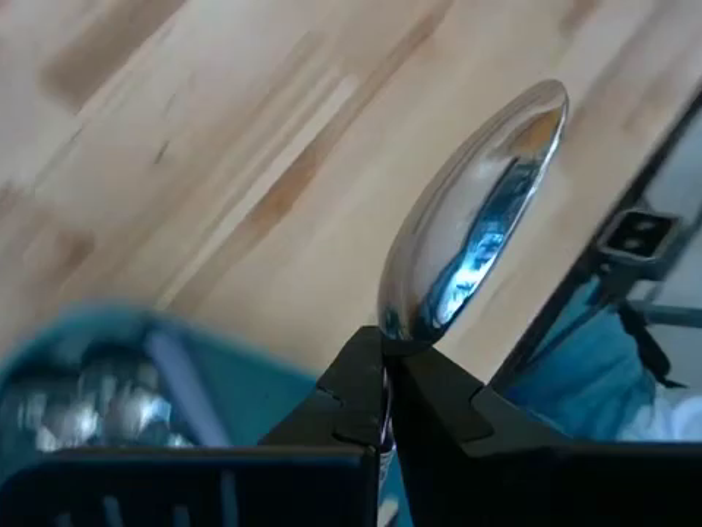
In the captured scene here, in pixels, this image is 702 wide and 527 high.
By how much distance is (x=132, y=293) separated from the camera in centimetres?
23.0

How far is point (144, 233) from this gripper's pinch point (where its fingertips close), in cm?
16.3

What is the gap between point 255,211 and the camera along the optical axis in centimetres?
25.2

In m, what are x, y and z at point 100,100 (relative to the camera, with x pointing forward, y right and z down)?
(0.207, -0.111, -0.072)

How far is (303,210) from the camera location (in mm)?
266

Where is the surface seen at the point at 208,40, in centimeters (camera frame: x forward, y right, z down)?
(22.5, -6.8, -10.7)

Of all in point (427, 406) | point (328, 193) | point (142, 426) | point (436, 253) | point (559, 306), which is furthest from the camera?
point (559, 306)

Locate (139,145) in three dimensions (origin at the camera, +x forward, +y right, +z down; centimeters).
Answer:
(21.9, -9.9, -5.5)

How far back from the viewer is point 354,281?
292 mm

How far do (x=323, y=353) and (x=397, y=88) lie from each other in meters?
0.165

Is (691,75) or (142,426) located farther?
(691,75)

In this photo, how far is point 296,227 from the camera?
26.5cm

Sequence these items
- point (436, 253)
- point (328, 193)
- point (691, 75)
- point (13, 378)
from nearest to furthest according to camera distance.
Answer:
point (436, 253), point (13, 378), point (328, 193), point (691, 75)

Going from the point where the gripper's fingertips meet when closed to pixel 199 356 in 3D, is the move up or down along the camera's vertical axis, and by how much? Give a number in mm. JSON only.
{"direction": "down", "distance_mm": 29}

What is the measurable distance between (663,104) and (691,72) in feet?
0.153

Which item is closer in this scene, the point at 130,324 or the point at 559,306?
the point at 130,324

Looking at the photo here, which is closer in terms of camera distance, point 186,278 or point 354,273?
point 186,278

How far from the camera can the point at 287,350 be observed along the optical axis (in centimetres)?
27.7

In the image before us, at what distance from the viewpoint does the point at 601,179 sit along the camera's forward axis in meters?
0.390

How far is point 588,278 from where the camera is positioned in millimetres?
392

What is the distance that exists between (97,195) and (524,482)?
0.222 metres

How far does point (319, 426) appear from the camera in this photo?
0.202 ft

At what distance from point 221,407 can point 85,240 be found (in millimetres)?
112

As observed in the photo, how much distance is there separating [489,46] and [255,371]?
251 mm

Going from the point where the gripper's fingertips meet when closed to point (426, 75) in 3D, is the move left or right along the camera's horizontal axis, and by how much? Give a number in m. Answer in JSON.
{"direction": "right", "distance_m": 0.037}

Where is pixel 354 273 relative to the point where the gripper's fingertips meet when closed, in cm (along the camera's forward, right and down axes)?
(18.1, -0.6, -1.4)

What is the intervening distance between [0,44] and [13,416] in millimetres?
161
